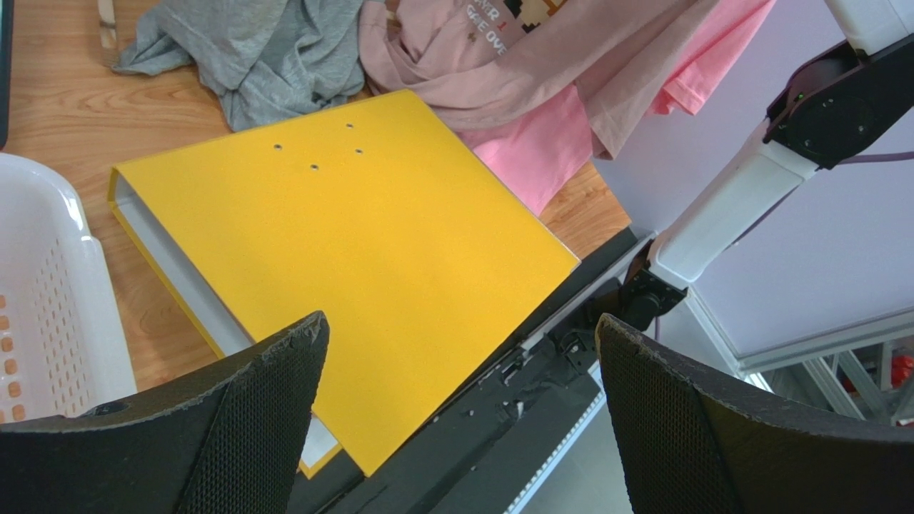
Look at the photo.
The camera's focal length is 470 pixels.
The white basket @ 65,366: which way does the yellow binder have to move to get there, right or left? left
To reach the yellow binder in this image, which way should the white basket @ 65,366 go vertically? up
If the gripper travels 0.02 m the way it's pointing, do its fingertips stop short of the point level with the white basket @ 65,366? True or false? true
